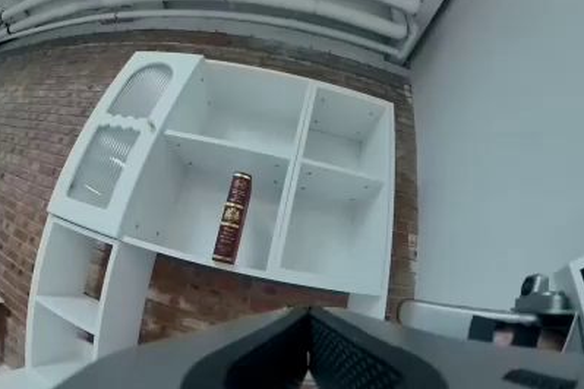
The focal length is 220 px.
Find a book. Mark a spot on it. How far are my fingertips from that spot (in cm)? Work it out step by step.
Where the fingertips would meet: pixel (324, 302), depth ≈ 11.0 cm
Book: pixel (230, 217), depth ≈ 49.7 cm
Forward = object depth − fingertip depth = 49.7 − 11.0 = 38.7 cm
Right of the fingertips ≈ -19.0 cm
Down from the fingertips ≈ -1.5 cm
Distance = √(forward² + right² + down²) = √(38.7² + (-19.0)² + (-1.5)²) = 43.1 cm
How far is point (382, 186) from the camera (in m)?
0.644
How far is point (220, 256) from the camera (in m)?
0.468
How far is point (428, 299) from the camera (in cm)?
78.2
